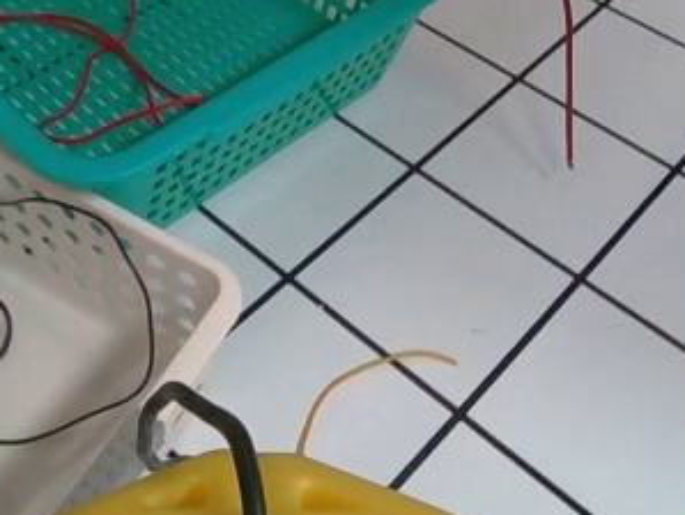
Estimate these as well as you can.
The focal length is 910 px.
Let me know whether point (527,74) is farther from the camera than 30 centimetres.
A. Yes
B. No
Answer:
A.
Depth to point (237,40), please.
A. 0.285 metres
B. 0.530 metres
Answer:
B.
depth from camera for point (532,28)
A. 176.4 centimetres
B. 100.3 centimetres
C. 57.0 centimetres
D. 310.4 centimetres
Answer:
C.
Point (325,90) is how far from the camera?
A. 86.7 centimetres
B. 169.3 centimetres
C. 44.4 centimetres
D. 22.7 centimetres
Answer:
C.
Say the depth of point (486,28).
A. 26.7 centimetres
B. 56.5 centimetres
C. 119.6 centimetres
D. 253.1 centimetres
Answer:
B.
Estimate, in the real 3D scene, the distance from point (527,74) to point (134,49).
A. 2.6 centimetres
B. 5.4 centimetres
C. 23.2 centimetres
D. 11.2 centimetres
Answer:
C.
